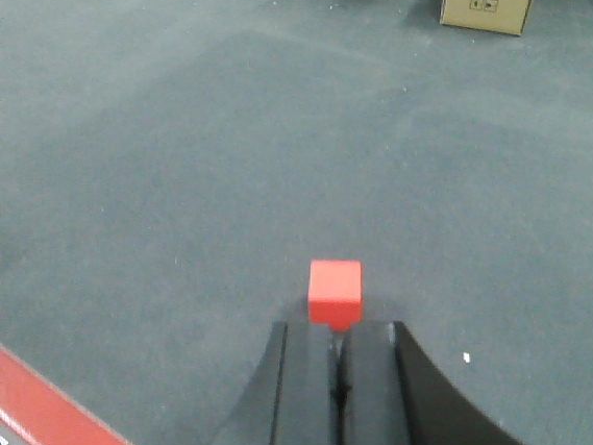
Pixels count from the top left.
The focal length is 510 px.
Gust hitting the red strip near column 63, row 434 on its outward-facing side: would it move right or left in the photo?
Right.
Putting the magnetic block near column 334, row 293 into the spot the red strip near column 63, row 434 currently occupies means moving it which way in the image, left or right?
Left.
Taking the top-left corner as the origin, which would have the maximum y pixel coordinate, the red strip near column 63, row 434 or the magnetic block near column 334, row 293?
The red strip.
